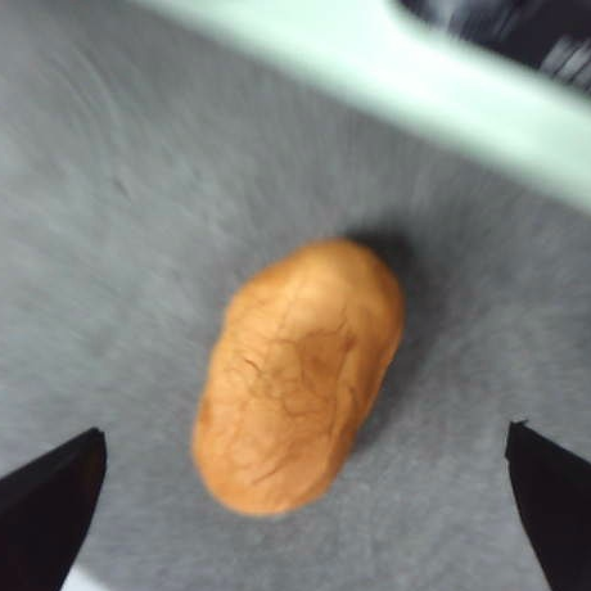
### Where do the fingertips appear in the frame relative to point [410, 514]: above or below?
above

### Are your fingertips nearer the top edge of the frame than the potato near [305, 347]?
no

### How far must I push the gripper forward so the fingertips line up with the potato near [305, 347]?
4.6 centimetres

